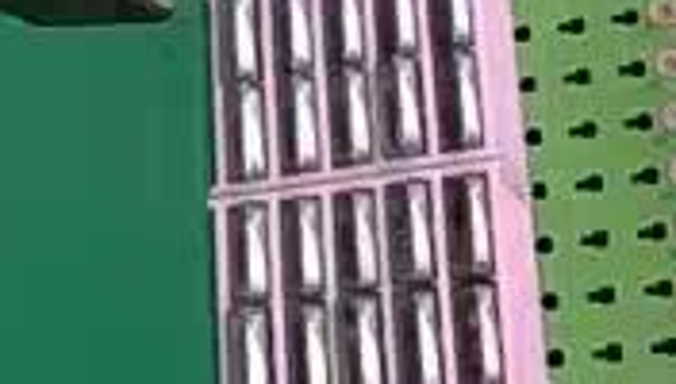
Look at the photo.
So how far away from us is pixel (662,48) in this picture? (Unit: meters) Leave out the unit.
0.703
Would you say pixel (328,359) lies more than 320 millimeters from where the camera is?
Yes.
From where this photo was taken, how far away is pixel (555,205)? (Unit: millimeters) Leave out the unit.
714
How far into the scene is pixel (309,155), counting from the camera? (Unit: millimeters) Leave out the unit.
642
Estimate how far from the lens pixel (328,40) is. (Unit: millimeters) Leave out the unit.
655
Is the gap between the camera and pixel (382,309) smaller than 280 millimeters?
No.
